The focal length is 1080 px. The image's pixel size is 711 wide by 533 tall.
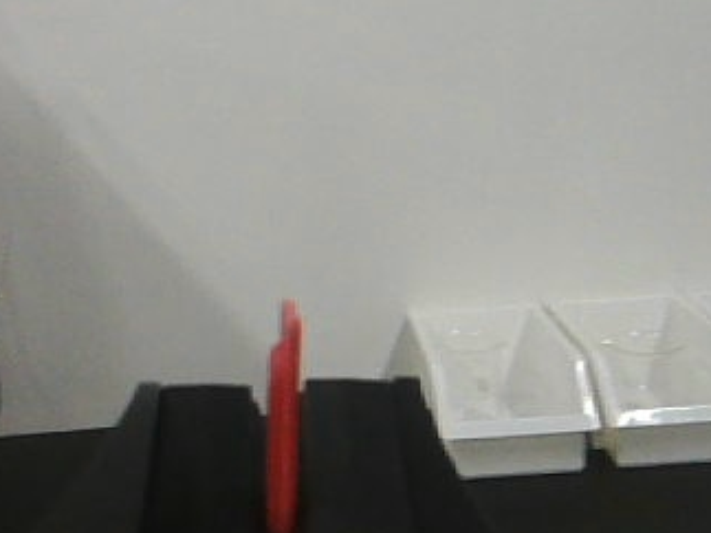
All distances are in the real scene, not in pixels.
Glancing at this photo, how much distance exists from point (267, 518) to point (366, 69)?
113.0 cm

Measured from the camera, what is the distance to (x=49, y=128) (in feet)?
3.891

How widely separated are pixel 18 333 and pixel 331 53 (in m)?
0.482

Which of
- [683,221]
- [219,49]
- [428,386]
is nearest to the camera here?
[428,386]

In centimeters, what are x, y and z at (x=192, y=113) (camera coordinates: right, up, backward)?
(-18.2, 17.1, -119.6)

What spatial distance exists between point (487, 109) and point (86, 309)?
512 millimetres

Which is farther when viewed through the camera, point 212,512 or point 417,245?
point 417,245

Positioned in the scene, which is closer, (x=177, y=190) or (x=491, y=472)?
(x=491, y=472)

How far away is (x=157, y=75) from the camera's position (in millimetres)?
1182

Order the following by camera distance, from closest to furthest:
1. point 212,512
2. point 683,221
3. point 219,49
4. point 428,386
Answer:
point 212,512 → point 428,386 → point 219,49 → point 683,221

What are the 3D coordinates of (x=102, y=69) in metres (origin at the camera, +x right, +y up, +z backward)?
(-0.281, 0.218, -1.175)

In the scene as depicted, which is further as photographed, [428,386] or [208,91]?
[208,91]

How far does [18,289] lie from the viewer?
1.228 meters

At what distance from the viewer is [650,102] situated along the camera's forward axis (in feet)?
4.066

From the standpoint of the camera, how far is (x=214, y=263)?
4.072 ft

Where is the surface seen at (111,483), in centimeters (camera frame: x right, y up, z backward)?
(-2.2, -2.0, -10.0)

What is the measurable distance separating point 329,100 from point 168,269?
10.56 inches

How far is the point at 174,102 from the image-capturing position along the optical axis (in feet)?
3.907

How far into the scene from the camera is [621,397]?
1.107 metres

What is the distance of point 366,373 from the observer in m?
1.288

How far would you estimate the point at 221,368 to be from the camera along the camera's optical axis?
1274mm

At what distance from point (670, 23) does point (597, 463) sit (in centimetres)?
48.7

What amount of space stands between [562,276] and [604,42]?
270mm
